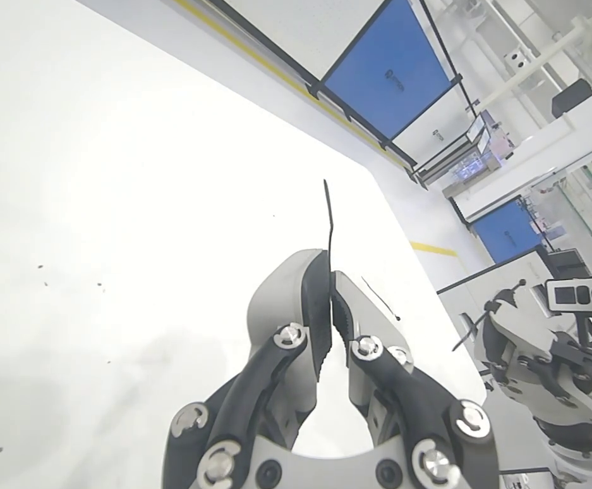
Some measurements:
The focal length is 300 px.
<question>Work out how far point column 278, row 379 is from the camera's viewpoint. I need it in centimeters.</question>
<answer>around 8 centimetres</answer>
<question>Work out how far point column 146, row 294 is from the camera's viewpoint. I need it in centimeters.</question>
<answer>around 21 centimetres</answer>
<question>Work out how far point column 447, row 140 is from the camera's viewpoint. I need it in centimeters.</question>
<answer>around 370 centimetres</answer>
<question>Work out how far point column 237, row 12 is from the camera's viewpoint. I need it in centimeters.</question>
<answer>around 207 centimetres</answer>
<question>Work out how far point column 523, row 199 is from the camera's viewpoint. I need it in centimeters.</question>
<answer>around 346 centimetres</answer>
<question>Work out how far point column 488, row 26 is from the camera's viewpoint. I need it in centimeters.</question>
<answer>around 360 centimetres</answer>
